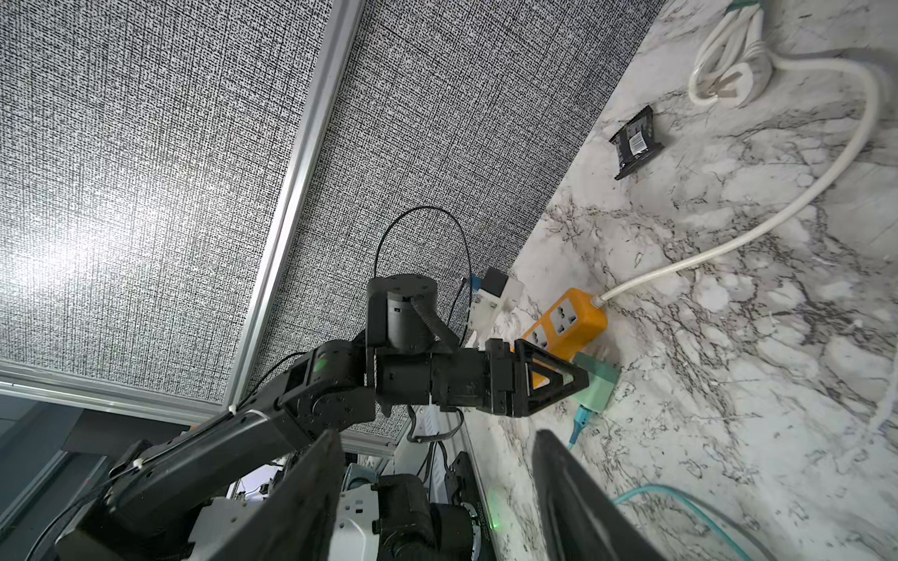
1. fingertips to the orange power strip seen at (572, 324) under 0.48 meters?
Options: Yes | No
Yes
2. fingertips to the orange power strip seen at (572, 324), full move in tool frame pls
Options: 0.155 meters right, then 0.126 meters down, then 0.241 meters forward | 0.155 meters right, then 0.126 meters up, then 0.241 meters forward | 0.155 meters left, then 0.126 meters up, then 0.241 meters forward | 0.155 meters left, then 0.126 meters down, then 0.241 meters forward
0.155 meters right, then 0.126 meters down, then 0.241 meters forward
